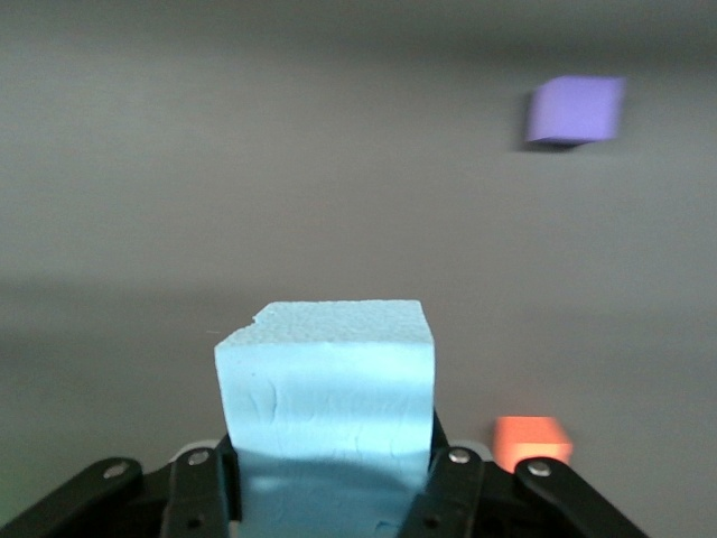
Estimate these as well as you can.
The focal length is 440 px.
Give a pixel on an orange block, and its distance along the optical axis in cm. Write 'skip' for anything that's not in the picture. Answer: x=531, y=439, 53.2 cm
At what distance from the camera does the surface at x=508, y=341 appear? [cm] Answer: Approx. 55.6 cm.
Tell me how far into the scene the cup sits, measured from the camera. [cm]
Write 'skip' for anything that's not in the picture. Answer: skip
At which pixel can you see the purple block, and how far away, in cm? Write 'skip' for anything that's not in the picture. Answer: x=575, y=110, 44.2 cm
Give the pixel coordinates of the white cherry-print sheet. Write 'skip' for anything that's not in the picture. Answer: skip
